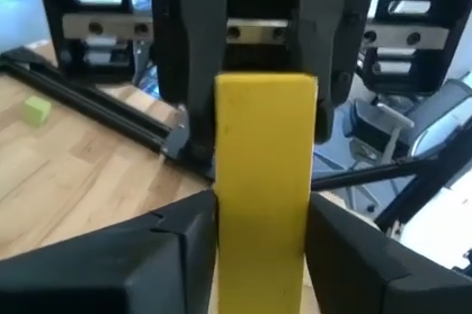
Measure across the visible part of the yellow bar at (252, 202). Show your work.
Actual size: about 2.4 cm
Edges: (217, 202), (307, 204)
Apparent size = sqrt((307 - 217)^2 + (204 - 202)^2) = 90 px
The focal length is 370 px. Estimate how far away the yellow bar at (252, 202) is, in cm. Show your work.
Distance from the camera = focal length * actual size / apparent size = 370 * 2.4 / 90 = 9.9 cm
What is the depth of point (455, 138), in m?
0.569
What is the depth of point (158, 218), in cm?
7.4
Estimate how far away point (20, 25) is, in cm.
258.6
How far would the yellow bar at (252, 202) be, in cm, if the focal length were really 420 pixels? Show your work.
Distance from the camera = focal length * actual size / apparent size = 420 * 2.4 / 90 = 11.2 cm
